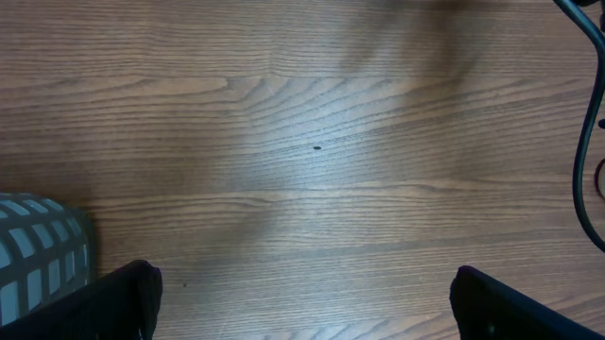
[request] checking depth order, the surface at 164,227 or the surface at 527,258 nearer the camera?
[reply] The surface at 164,227
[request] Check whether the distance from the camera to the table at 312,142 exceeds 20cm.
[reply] Yes
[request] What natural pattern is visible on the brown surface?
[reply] Wood grain lines
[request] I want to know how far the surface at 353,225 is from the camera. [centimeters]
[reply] About 35.3cm
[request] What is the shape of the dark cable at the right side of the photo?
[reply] The cable is long and thin, and it bends in a curve.
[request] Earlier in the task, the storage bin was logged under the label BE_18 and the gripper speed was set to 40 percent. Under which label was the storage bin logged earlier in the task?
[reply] The storage bin was logged under the label BE_18.
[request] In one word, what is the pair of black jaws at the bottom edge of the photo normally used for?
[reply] Gripping
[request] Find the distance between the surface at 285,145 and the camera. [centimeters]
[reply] About 33.9cm
